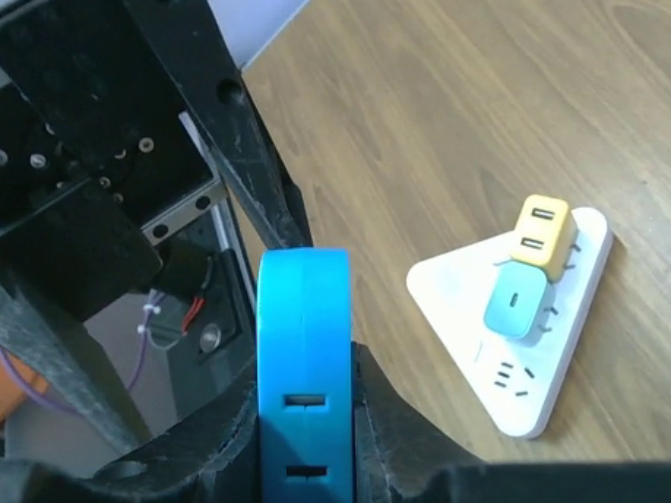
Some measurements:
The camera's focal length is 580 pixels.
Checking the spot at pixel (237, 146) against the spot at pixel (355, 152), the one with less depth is the spot at pixel (237, 146).
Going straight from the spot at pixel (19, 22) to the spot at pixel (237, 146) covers 67 millimeters.
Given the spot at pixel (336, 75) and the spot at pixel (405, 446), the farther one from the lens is the spot at pixel (336, 75).
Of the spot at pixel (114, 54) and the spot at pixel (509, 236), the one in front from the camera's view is the spot at pixel (114, 54).
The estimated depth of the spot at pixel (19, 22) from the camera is 159 millimeters.
